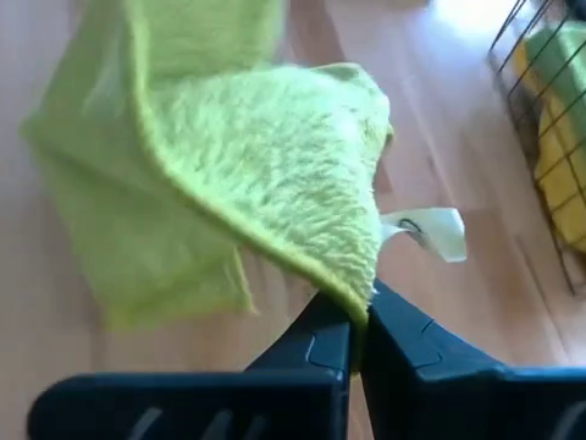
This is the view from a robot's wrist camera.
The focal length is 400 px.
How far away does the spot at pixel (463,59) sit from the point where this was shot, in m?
~0.353 m
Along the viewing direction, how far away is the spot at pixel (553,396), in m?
~0.034 m
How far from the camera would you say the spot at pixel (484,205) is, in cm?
~28.2 cm
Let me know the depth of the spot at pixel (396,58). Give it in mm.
~327 mm
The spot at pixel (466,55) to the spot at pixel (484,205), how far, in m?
~0.162 m
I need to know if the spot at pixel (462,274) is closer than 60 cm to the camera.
Yes
